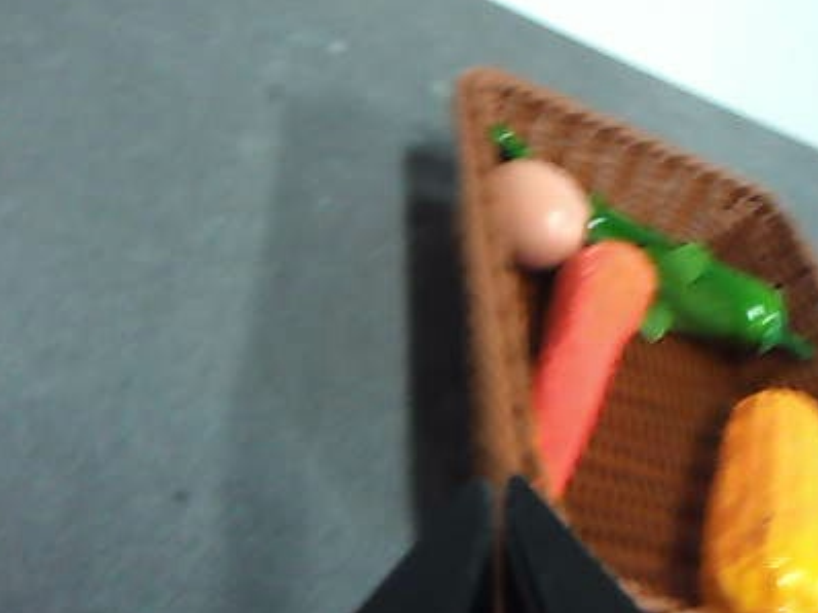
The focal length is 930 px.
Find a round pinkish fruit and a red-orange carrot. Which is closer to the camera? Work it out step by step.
Round pinkish fruit: pixel (541, 212), depth ≈ 39.9 cm
Red-orange carrot: pixel (582, 358), depth ≈ 33.4 cm
Depths: 33.4 < 39.9
Answer: red-orange carrot
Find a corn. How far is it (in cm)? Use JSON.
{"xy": [784, 513], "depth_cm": 29.8}
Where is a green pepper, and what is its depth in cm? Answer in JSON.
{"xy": [708, 297], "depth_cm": 41.8}
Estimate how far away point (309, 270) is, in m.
0.368
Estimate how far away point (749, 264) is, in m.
0.487
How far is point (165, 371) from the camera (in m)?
0.295
